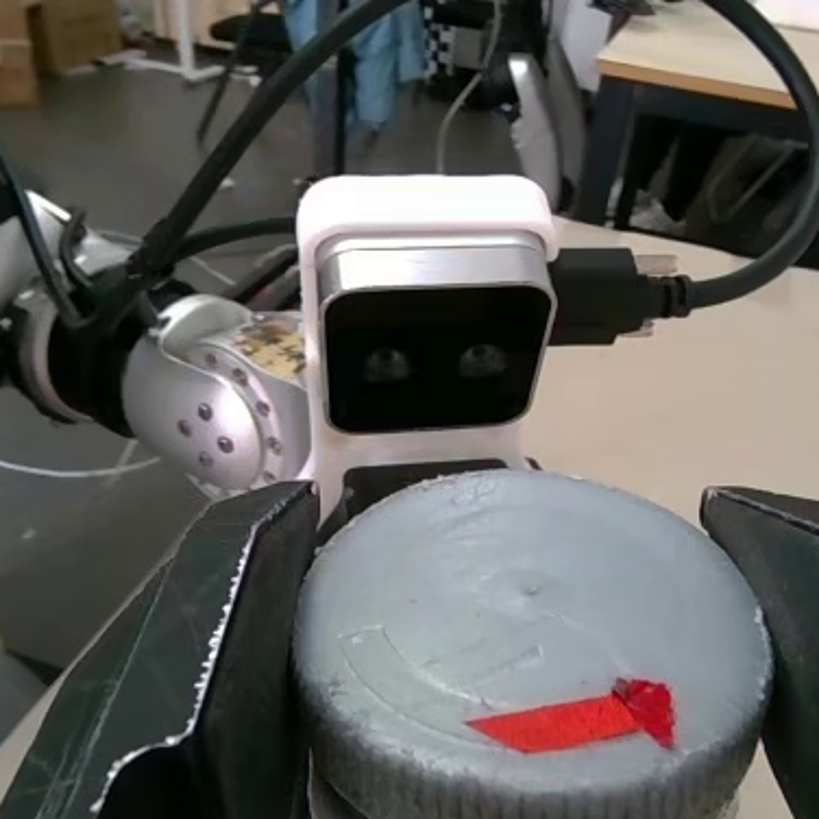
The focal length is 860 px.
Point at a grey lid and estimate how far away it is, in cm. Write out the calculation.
Position in the image: (499, 591)
Edge pixels: (296, 643), (766, 699)
Apparent size = √((766 − 296)² + (699 − 643)²) = 473 px
True size ≈ 4.3 cm
Distance from the camera = focal length × true size / apparent size = 860 × 4.3 / 473 = 7.8 cm
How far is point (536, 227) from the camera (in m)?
0.151
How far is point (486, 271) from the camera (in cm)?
14.4
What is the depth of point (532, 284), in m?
0.146
